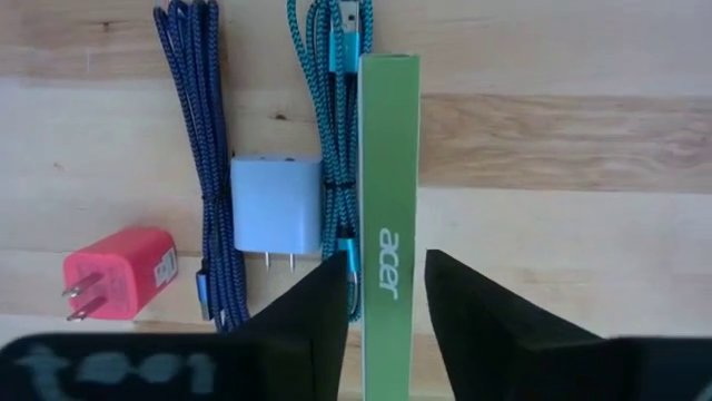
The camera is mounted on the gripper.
(1) If you crop this photo a little at a time from the bottom edge, which of the pink-red plug block located at <117, 271> or the pale blue-grey charger block located at <276, 203> gets cut off first?
Solution: the pink-red plug block
(2) If this photo were turned upside down, would the pale blue-grey charger block located at <276, 203> show up to the left or right of the pink-red plug block located at <117, 271>?
Solution: left
(3) In a NumPy image array indexed as img[row, col] with row 0 at the top, is the row index of the pink-red plug block located at <117, 271> smaller than that of the pale blue-grey charger block located at <276, 203>?
Solution: no
